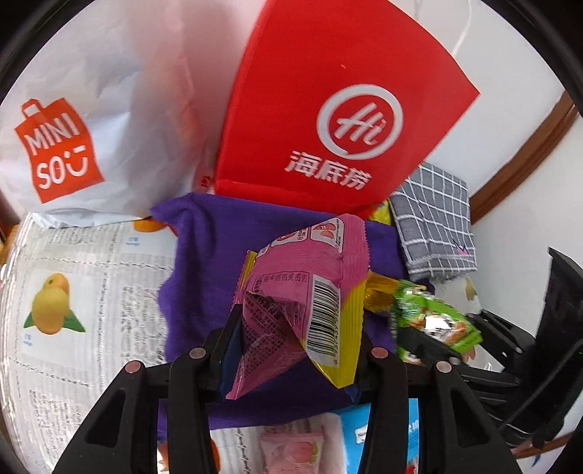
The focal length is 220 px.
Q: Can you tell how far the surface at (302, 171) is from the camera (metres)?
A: I'd say 0.221 metres.
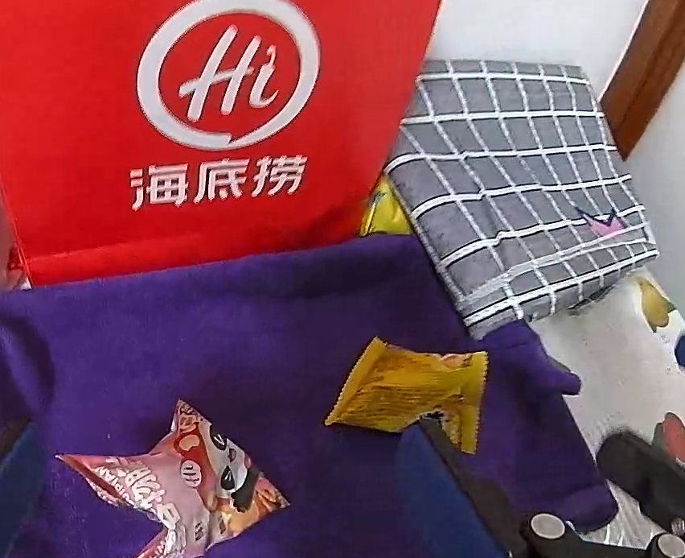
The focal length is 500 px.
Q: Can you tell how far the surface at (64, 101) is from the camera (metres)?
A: I'd say 0.173 metres.
